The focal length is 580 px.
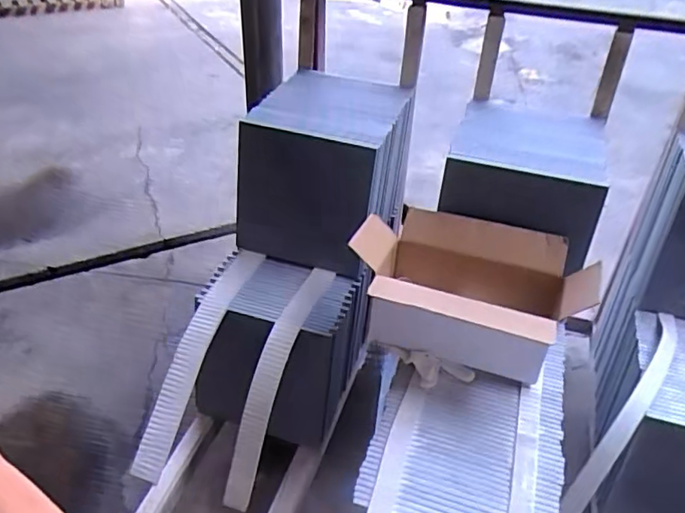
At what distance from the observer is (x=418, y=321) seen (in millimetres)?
1378

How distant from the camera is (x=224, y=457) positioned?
136.5 cm

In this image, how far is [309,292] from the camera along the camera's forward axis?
1261 mm

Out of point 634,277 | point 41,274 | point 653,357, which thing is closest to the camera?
point 653,357

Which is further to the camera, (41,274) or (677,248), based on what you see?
(41,274)

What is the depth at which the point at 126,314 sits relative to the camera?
190.5cm

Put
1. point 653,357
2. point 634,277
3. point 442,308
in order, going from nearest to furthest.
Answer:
point 442,308 → point 653,357 → point 634,277

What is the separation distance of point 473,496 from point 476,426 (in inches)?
5.10

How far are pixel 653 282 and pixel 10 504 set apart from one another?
4.350 feet

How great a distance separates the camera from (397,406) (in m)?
1.027

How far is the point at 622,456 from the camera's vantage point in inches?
41.82

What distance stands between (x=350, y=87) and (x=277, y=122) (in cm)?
23.9

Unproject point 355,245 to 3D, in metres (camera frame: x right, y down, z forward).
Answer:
(0.026, -0.021, 1.136)

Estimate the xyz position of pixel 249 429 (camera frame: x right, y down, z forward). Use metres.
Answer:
(-0.196, 0.365, 1.218)

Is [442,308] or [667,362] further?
[667,362]

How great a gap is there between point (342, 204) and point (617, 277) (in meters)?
0.726

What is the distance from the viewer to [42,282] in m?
2.042

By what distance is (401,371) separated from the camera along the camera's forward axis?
1.085 m

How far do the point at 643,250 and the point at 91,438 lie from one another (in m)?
1.470

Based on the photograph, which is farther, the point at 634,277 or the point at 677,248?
the point at 634,277

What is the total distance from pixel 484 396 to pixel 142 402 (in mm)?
1023

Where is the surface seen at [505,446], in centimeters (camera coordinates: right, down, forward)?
(27.1, 31.6, 95.7)

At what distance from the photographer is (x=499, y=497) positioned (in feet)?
2.929
